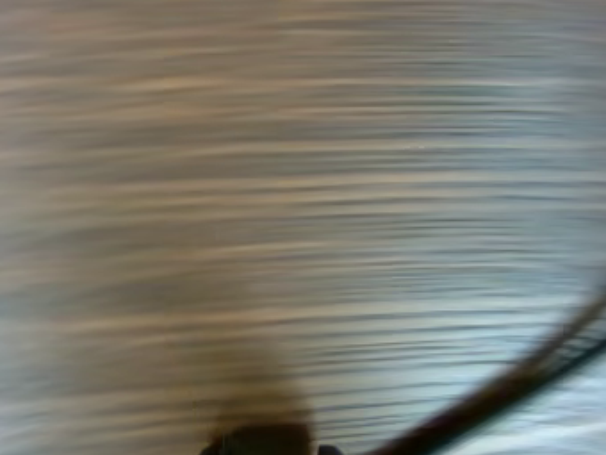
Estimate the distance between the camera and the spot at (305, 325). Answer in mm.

90 mm.

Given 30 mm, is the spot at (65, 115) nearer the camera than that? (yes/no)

No.

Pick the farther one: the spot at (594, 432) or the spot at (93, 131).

The spot at (594, 432).

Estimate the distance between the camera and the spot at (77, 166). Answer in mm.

76 mm.

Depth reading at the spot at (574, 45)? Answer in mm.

86 mm.

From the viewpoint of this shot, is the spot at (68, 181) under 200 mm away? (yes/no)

Yes.

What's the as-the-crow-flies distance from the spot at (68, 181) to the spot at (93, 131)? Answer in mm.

8 mm.

